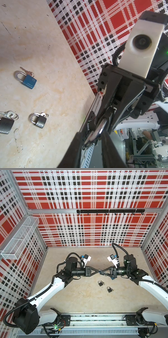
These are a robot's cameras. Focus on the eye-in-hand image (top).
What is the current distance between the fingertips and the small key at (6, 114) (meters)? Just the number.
0.278
